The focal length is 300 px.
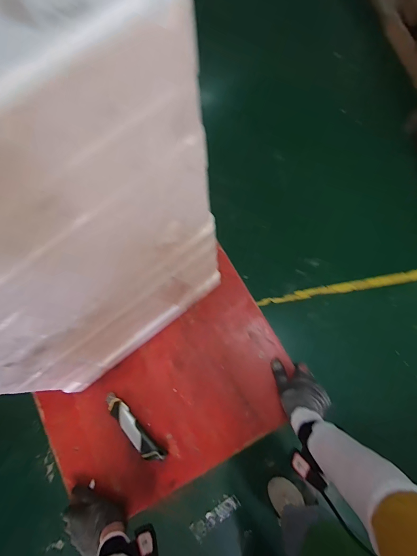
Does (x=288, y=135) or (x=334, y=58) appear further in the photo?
(x=288, y=135)

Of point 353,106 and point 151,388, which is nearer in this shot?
point 151,388

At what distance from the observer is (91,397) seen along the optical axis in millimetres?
632

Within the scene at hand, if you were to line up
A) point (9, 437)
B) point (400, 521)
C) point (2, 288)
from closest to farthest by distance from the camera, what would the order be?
point (2, 288) < point (400, 521) < point (9, 437)

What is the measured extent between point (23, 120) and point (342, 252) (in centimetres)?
161.2

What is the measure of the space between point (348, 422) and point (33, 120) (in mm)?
1301

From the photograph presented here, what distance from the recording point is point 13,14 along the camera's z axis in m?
0.16

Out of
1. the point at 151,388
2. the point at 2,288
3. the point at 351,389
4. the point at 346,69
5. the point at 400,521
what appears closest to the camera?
the point at 2,288

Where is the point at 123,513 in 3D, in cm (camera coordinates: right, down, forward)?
(-15.9, 44.1, 56.8)

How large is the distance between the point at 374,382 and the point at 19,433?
137.7cm

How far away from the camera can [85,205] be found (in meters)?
0.23

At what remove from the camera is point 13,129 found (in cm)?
16.0

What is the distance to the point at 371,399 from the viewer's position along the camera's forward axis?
43.19 inches

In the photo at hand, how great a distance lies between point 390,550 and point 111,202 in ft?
1.28

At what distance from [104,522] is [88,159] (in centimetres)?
61.4

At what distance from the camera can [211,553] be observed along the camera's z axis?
42.93 inches

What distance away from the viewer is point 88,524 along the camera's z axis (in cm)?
53.8

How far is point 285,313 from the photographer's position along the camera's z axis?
4.612 feet

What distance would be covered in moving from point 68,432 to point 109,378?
13.3cm

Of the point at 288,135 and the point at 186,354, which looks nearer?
the point at 186,354

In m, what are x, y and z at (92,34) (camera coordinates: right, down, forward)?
(-0.061, -0.128, 0.160)

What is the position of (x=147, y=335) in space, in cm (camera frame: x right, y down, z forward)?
(-12.4, 11.7, 62.0)

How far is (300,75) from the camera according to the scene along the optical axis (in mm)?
2403
